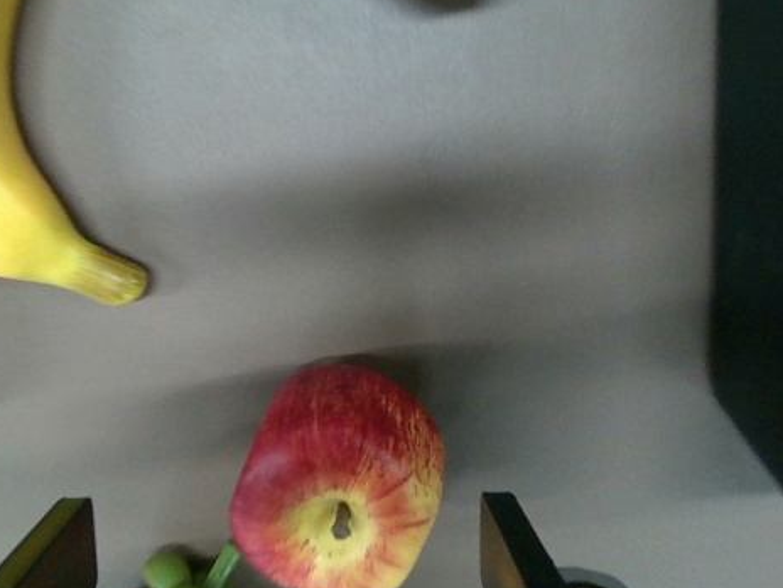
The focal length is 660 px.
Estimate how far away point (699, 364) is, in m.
0.239
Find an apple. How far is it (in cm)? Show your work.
Location: (340, 485)
Edge pixels: (251, 444), (432, 525)
Size in the image = √((432 - 251)² + (525 - 444)²) = 198 px
Real size ≈ 6.0 cm
Depth = focal length · real size / size in the image = 660 · 6.0 / 198 = 20.0 cm
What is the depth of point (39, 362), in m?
0.256
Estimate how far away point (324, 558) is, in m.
0.197
